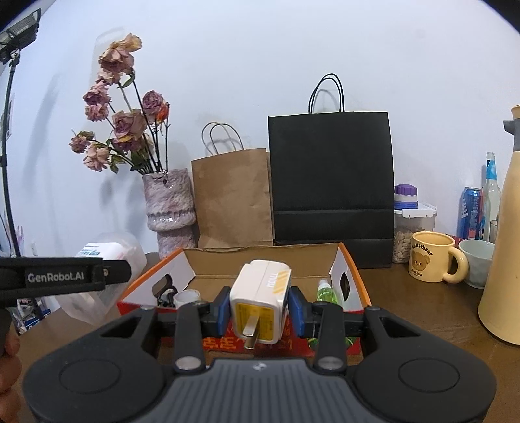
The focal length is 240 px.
Suppose someone at the camera is told the white power adapter is leftward of the yellow bear mug. Were they told the truth?
Yes
Is `depth(the yellow bear mug) - depth(the white power adapter)` positive or negative?
Positive
If you trim the photo inward from its left edge, which gets cut off first, the white power adapter or the yellow bear mug?
The white power adapter
Which wording, closer to or farther from, turns 'the yellow bear mug is ___ the lens than the white power adapter' into a correct statement?
Farther from
